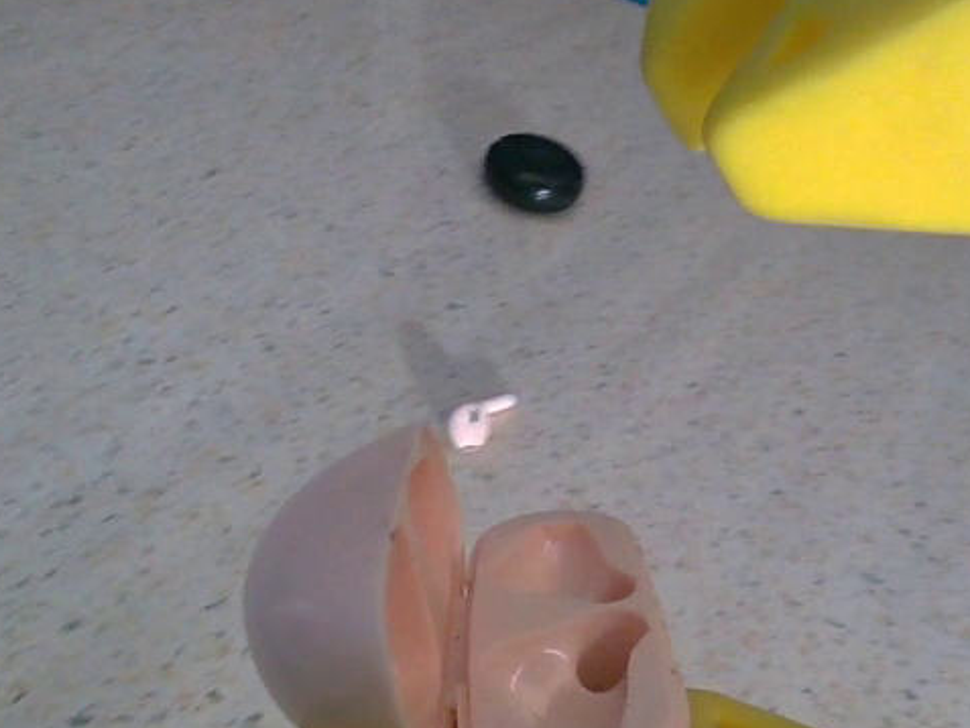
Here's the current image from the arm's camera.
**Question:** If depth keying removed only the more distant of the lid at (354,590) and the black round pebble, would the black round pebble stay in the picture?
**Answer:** no

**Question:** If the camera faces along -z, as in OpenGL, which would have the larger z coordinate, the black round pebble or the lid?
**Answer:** the lid

